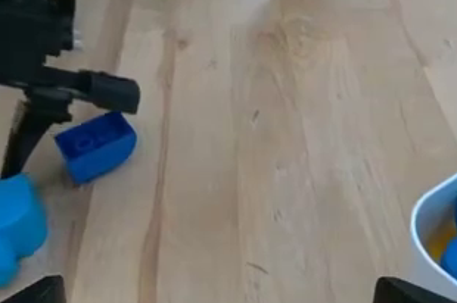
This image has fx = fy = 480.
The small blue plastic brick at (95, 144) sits 31.0 cm from the camera.
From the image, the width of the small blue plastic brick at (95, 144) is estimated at 4.8 cm.
